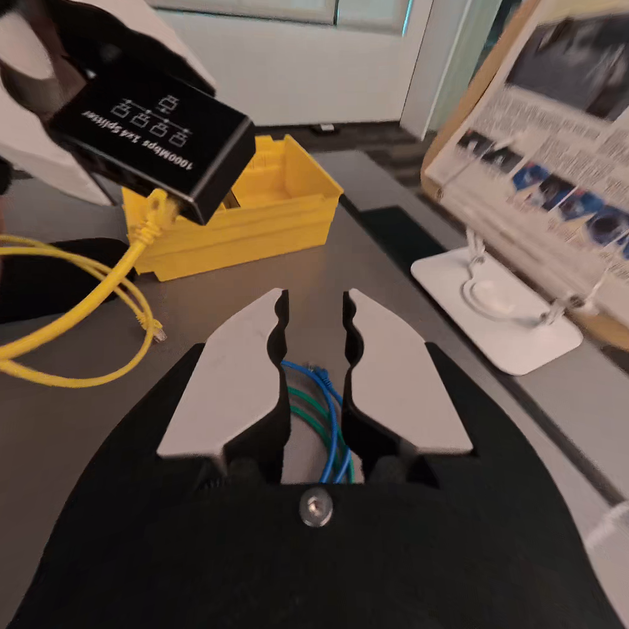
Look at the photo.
Can you tell if point (x=590, y=528) is more than 550 mm away from the camera?
No
Tell me: point (x=220, y=6) or the yellow plastic bin at (x=258, y=218), which is nearer the camera?
yellow plastic bin at (x=258, y=218)
ok so point (x=374, y=73) and point (x=431, y=310), which one is further away from the camera in this shot
point (x=374, y=73)
Distance from point (x=156, y=118) to the yellow plastic bin at (x=258, y=218), in mm?
236
Depth check: is point (x=12, y=252) in front of point (x=156, y=118) from the camera's point of view?
No
Estimate the camera's range to point (x=141, y=66). Use mm.
157
Tell me the distance between point (x=590, y=528) and point (x=141, y=66). Use mm.
496
